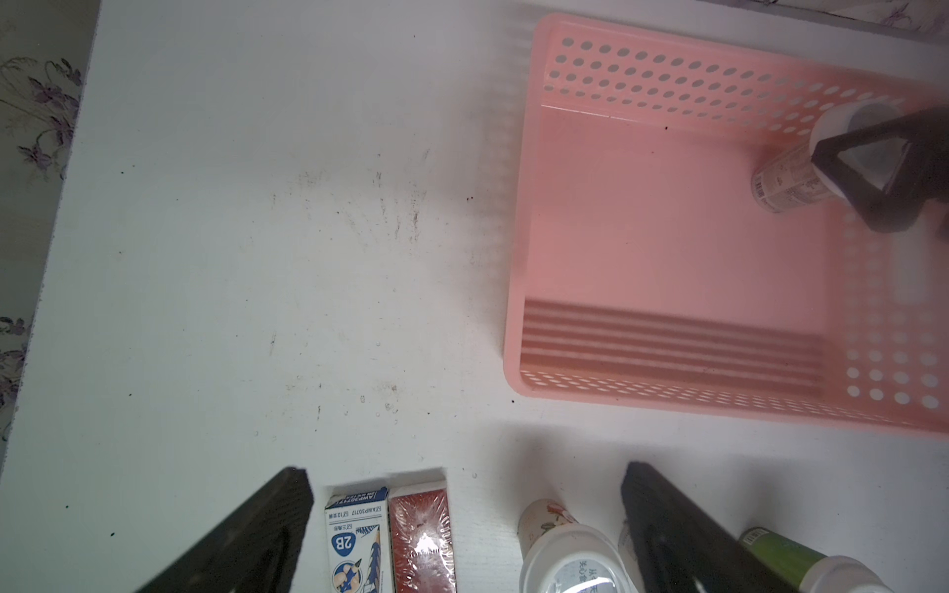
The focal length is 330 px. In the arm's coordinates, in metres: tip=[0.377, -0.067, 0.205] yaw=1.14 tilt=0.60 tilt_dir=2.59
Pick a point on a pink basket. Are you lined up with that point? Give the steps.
Pink basket: at (690, 301)
Where the gripper would land if it went straight down: (450, 384)
Error right in the image ≈ 0.224 m
Error up in the image ≈ 0.068 m
Image right, in the arm's axes = (cos(yaw), sin(yaw)) = (cos(1.14), sin(1.14)) = (0.418, 0.909)
Image up, in the arm's axes = (-sin(yaw), cos(yaw)) = (-0.909, 0.418)
Move = error right · image right + error up · image up = 0.224 · (0.418, 0.909) + 0.068 · (-0.909, 0.418) = (0.032, 0.232) m
Target = tip + move = (0.377, -0.067) + (0.032, 0.232) = (0.409, 0.165) m
Distance to move = √(0.032² + 0.232²) = 0.234 m
Lined up (within 0.02 m)? 0.234 ≥ 0.02, so no
